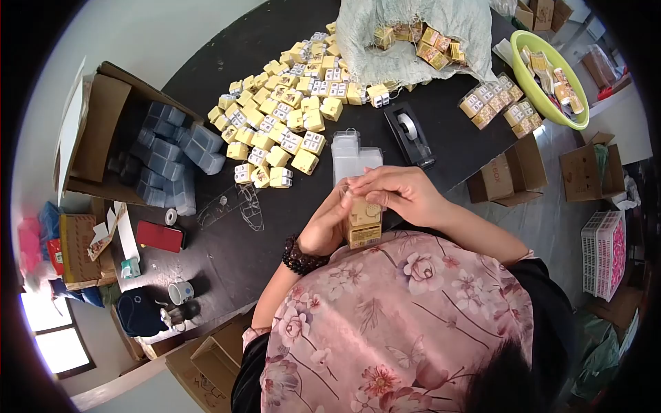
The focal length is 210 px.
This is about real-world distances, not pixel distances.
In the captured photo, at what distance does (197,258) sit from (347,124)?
23.89 inches

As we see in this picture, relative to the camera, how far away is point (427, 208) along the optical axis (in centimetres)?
25.2

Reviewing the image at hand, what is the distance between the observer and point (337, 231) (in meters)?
0.336

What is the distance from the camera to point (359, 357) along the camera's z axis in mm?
172

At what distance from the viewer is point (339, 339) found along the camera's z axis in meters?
0.193

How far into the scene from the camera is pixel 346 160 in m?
0.421

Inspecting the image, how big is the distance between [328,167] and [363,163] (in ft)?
0.345

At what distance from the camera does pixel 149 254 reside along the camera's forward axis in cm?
63.7

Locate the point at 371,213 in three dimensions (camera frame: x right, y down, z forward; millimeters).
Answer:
(51, 3, 295)

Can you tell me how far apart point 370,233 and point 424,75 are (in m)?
0.400

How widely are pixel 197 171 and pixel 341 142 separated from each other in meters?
0.488

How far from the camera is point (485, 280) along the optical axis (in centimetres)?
18.0

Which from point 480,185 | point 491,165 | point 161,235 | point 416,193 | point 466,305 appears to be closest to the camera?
point 466,305

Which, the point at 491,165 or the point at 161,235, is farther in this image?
the point at 491,165

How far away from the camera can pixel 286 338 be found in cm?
21.6

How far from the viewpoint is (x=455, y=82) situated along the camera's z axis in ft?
1.362

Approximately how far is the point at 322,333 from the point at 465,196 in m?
1.077

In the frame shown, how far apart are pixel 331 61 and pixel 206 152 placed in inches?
16.46

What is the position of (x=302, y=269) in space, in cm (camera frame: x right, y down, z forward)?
(-5.1, 8.9, 31.0)

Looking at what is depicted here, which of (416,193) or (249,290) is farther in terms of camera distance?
(249,290)

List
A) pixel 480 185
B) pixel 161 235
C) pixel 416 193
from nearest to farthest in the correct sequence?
pixel 416 193 → pixel 161 235 → pixel 480 185

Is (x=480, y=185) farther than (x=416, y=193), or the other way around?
(x=480, y=185)

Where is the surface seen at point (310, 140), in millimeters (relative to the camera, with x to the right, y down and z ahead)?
(-56, -157, 453)
